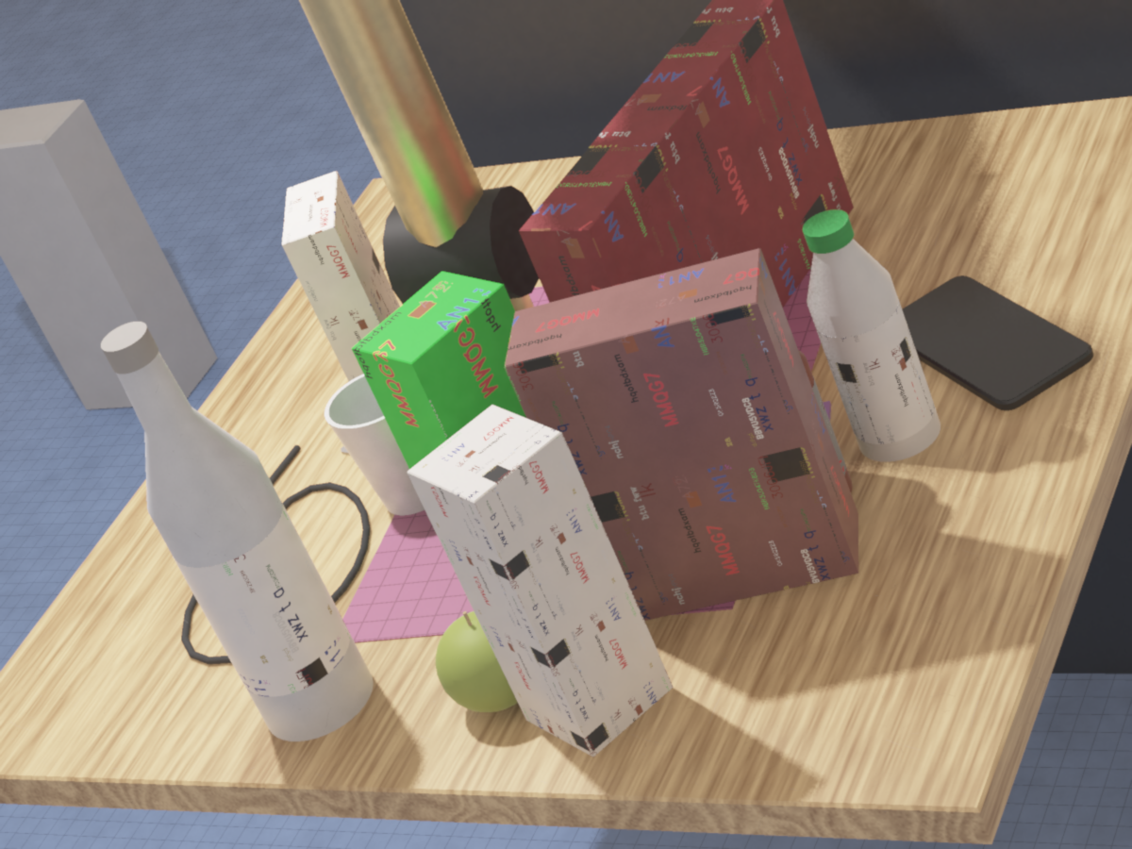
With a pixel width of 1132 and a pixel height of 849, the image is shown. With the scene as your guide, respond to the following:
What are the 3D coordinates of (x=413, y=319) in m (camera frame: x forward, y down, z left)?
(1.748, -0.071, 0.103)

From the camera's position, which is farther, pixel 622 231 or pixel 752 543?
pixel 622 231

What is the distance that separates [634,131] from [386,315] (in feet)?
0.878

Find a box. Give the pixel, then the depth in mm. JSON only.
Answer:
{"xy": [336, 265], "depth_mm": 1875}

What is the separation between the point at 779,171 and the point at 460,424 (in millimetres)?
325

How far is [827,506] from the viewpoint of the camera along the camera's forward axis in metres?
1.584

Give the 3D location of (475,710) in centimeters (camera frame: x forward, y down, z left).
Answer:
(161.7, 17.9, 5.6)

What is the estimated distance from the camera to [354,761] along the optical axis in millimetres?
1641

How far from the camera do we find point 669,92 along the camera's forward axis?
180.9cm

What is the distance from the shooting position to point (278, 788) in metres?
1.650

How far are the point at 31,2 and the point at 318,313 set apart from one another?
3462 millimetres

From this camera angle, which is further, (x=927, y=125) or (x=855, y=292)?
(x=927, y=125)

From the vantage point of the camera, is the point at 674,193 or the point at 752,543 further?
the point at 674,193

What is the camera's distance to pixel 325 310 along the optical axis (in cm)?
189.5

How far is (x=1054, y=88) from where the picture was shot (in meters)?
2.101

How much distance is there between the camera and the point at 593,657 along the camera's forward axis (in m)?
1.541

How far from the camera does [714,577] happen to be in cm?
162.5

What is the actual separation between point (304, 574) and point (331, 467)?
1.029 ft
